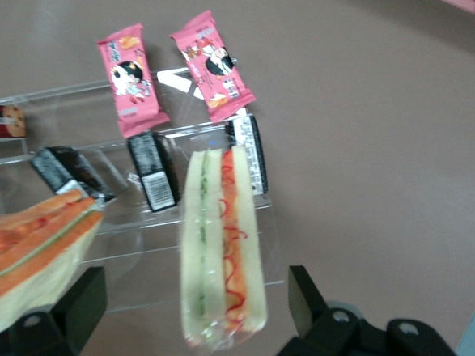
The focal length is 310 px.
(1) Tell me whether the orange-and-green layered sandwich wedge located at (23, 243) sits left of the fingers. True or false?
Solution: True
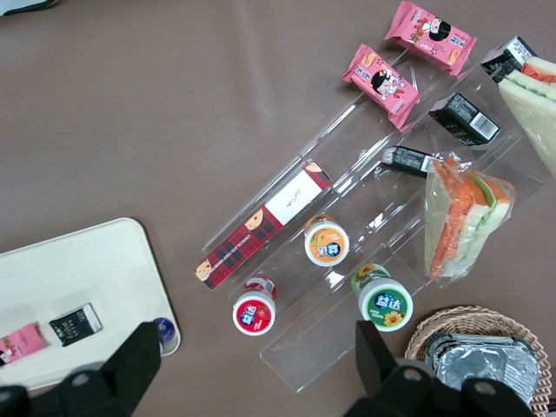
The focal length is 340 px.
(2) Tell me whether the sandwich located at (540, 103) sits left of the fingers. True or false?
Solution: False
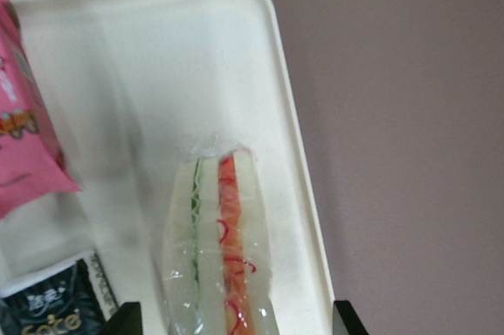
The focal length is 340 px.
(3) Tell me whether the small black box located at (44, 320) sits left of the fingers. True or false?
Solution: True
